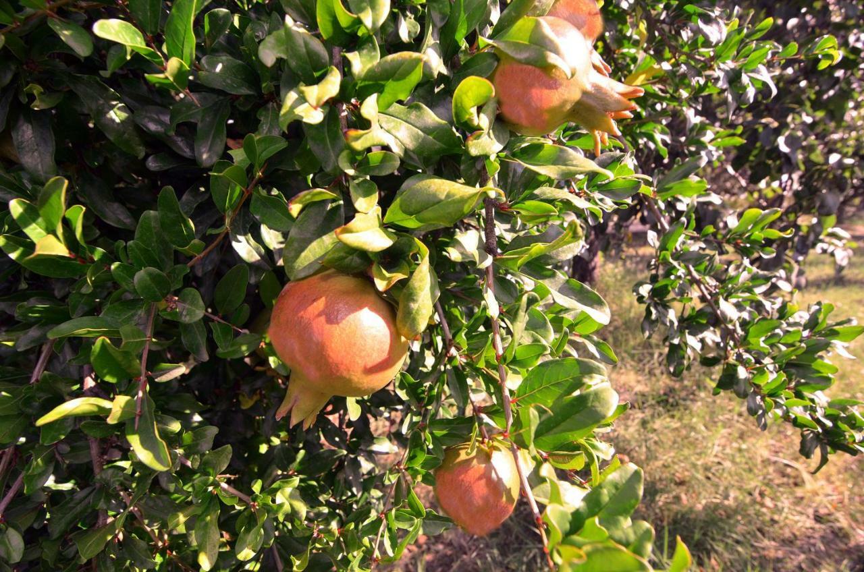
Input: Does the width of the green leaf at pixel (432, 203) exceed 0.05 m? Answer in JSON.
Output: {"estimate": false}
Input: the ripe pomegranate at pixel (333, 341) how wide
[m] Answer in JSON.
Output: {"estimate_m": 0.09}
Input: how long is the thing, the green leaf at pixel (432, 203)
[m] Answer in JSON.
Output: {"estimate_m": 0.06}
